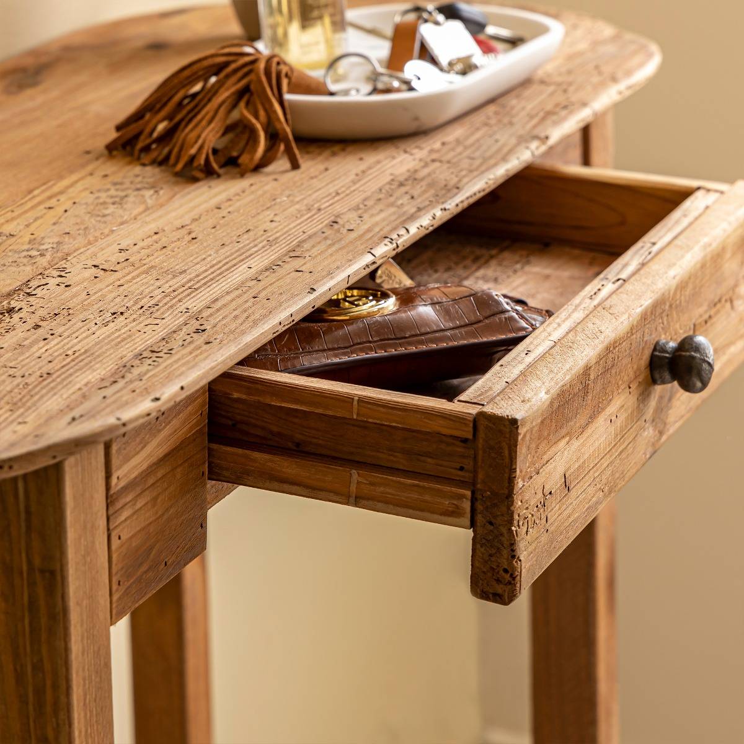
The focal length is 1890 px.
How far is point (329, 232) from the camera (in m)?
1.03
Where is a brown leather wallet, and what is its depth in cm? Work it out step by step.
Position in the image: (405, 338)
Edges: (240, 362), (550, 313)
Span in the image = sqrt((550 - 240)^2 + (362 - 313)^2) = 314 px
Real span: about 16.7 cm
Depth = focal length * real span / span in the image = 1890 * 16.7 / 314 = 100.5 cm
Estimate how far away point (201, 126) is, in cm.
113.8
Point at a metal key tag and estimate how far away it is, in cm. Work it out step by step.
Position in the image: (447, 41)
Edges: (419, 30), (480, 53)
Span in the image = sqrt((480 - 419)^2 + (53 - 30)^2) = 65 px
Real span: about 4.3 cm
Depth = focal length * real span / span in the image = 1890 * 4.3 / 65 = 125.0 cm
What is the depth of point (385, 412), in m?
0.92
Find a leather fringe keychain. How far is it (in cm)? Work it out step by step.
Position in the image: (217, 113)
Edges: (107, 147), (323, 83)
Span in the image = sqrt((323 - 107)^2 + (147 - 83)^2) = 225 px
Real span: about 13.8 cm
Depth = focal length * real span / span in the image = 1890 * 13.8 / 225 = 115.9 cm
